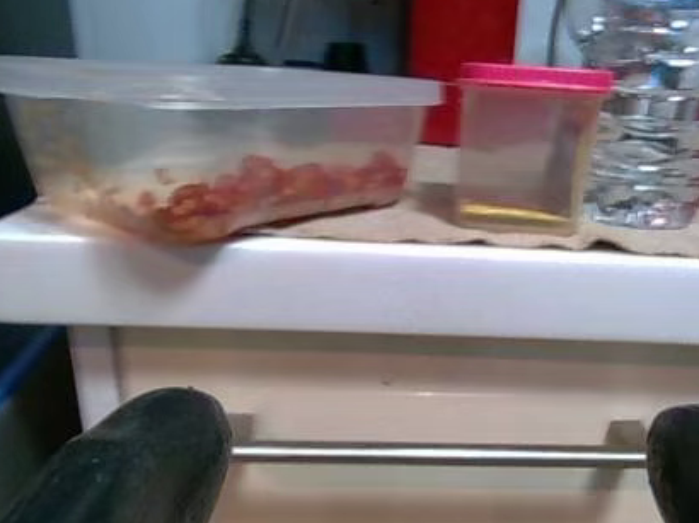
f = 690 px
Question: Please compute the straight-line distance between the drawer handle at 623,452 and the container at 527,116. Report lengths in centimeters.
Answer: 16.5 centimetres.

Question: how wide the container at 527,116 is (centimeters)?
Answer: 5.7 centimetres.

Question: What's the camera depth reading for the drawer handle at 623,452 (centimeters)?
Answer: 33.8 centimetres.

